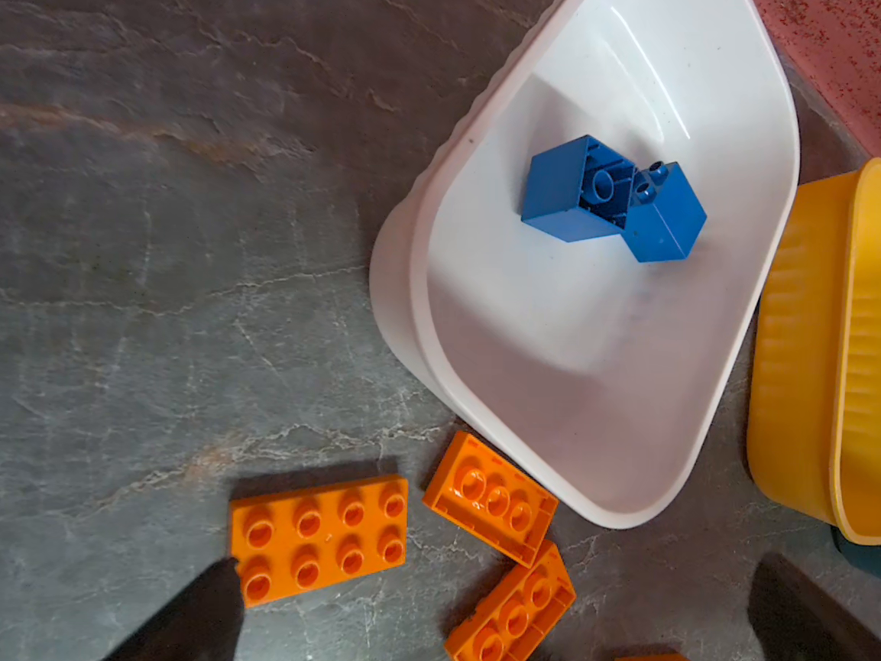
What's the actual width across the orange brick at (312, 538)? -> Approx. 0.034 m
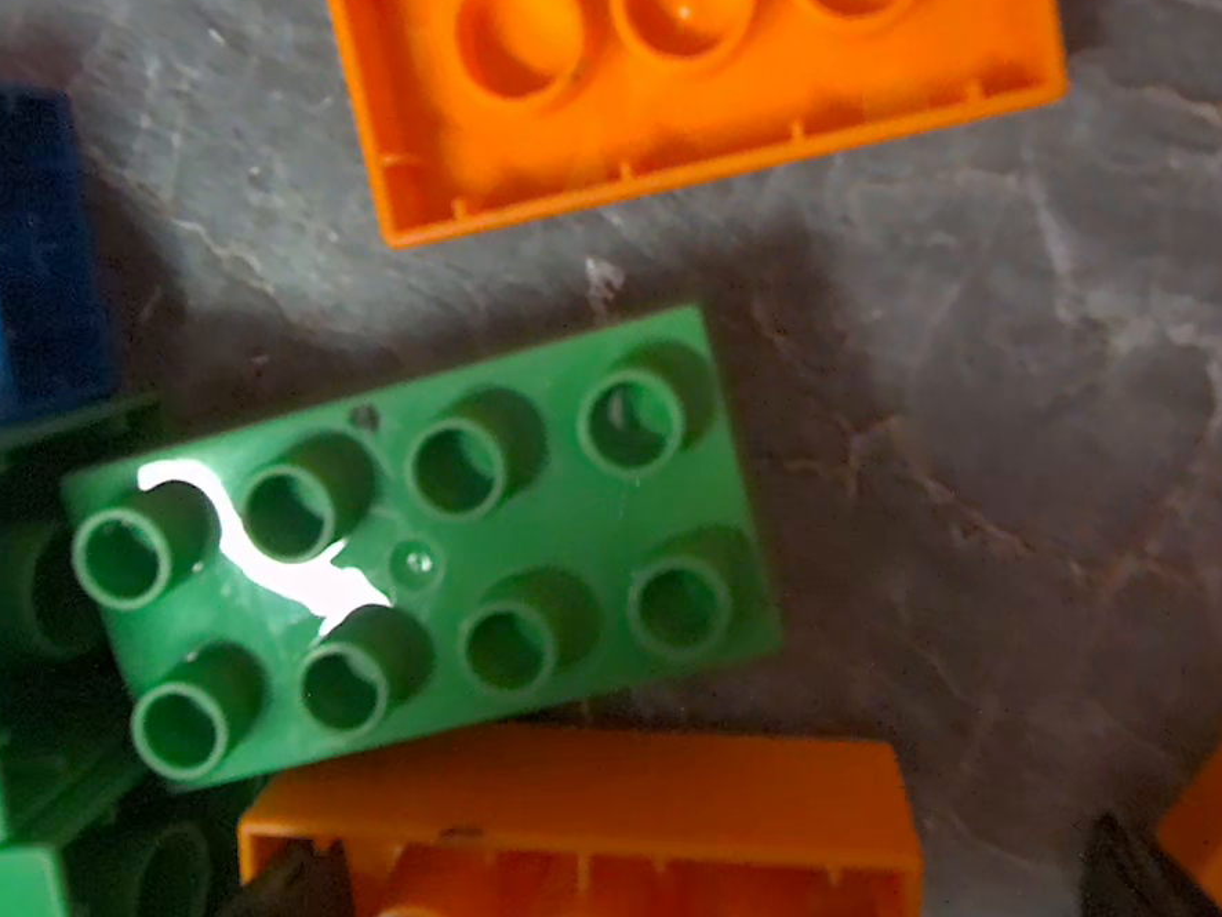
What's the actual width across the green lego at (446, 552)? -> Approx. 0.031 m
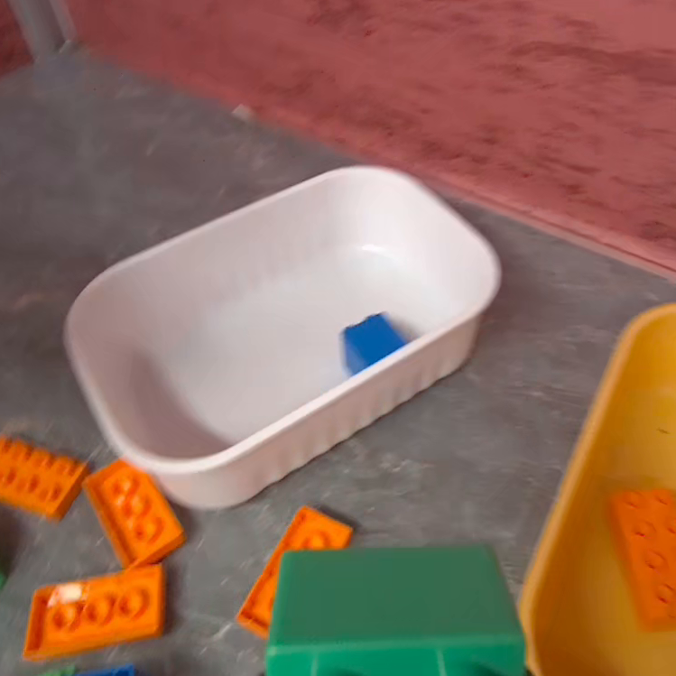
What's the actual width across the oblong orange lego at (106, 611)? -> Approx. 0.035 m
